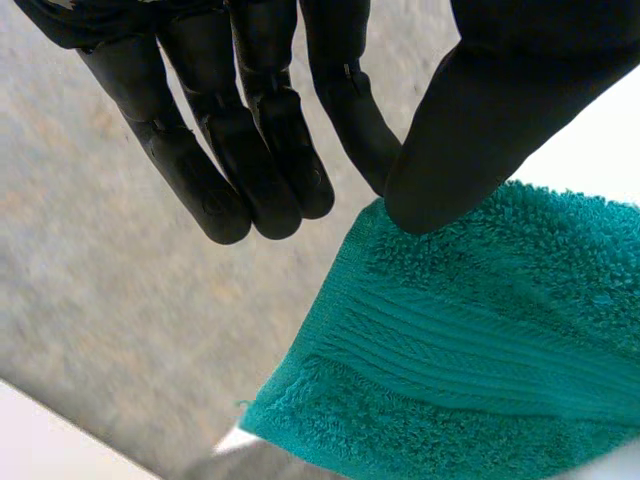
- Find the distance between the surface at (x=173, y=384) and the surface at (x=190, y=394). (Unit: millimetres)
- 29 mm.
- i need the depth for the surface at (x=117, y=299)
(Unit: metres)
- 0.514 m.
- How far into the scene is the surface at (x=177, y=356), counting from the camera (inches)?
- 21.6 in.
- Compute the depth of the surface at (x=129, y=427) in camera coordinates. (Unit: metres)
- 0.550 m.
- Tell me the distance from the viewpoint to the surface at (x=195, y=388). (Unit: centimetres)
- 56.4 cm.
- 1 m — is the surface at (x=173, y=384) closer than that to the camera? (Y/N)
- Y.
